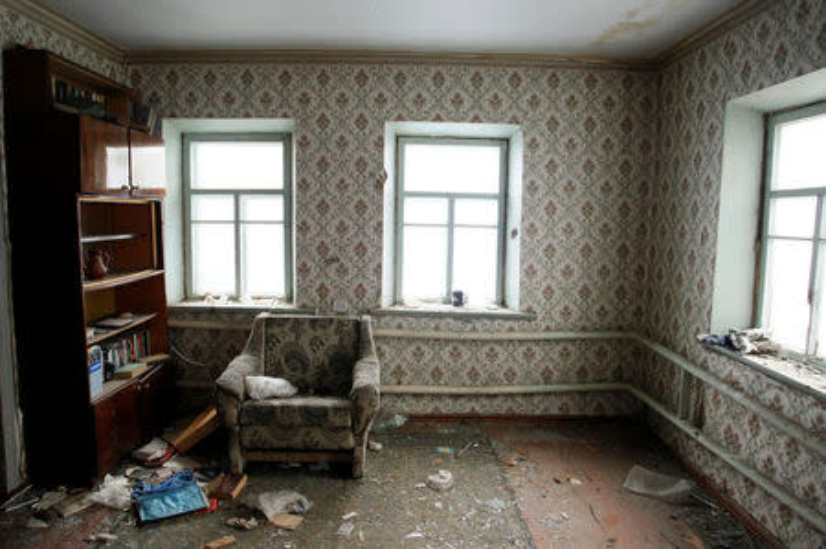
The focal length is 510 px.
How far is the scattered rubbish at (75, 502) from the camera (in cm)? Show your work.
Opposite edges: (52, 511), (89, 495)
Real size ≈ 24.0 cm
Apparent size = sqrt((89 - 52)^2 + (511 - 495)^2) = 40 px
Distance = focal length * real size / apparent size = 510 * 24.0 / 40 = 306.0 cm
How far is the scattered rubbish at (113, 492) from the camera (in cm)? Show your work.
Opposite edges: (89, 495), (131, 494)
Real size ≈ 25.5 cm
Apparent size = sqrt((131 - 89)^2 + (495 - 494)^2) = 42 px
Distance = focal length * real size / apparent size = 510 * 25.5 / 42 = 309.6 cm
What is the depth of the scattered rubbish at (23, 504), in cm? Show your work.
Opposite edges: (4, 510), (38, 500)
Real size ≈ 21.1 cm
Apparent size = sqrt((38 - 4)^2 + (510 - 500)^2) = 35 px
Distance = focal length * real size / apparent size = 510 * 21.1 / 35 = 307.5 cm
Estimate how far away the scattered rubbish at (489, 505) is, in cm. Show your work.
Opposite edges: (475, 499), (507, 507)
Real size ≈ 20.6 cm
Apparent size = sqrt((507 - 475)^2 + (507 - 499)^2) = 33 px
Distance = focal length * real size / apparent size = 510 * 20.6 / 33 = 318.4 cm
